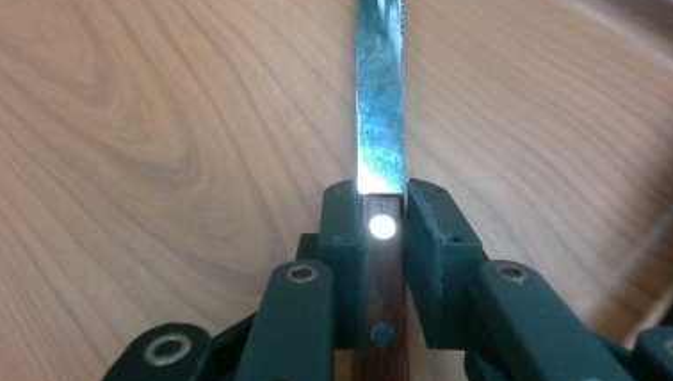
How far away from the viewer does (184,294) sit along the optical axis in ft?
0.40

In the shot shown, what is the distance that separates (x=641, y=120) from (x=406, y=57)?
0.251ft

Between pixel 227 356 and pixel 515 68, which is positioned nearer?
pixel 227 356

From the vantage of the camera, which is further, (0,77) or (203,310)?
(0,77)

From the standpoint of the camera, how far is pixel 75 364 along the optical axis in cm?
12.2

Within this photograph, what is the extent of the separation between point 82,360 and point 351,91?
0.398ft

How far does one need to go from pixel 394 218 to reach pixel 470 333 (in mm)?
31

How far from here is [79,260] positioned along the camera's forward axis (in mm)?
130

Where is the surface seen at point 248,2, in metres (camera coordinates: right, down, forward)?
(-0.032, -0.069, 0.143)

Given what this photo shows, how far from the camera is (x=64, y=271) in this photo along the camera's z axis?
130 millimetres

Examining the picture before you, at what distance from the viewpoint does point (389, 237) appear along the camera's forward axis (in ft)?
0.30

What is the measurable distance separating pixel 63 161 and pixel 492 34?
6.14 inches

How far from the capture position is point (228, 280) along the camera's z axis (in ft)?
0.40

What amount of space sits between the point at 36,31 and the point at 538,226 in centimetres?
19.5

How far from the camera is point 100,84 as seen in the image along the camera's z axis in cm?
14.3

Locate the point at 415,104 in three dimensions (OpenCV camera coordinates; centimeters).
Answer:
(2.6, -2.9, 12.7)

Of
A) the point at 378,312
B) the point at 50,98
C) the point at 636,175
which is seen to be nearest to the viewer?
the point at 378,312

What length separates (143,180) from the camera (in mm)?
133

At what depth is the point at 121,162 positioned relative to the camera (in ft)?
0.44

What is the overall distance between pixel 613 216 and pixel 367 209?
78 millimetres

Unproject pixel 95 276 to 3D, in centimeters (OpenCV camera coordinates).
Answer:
(-7.9, 2.8, 12.8)

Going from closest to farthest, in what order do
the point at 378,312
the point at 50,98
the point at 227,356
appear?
1. the point at 227,356
2. the point at 378,312
3. the point at 50,98
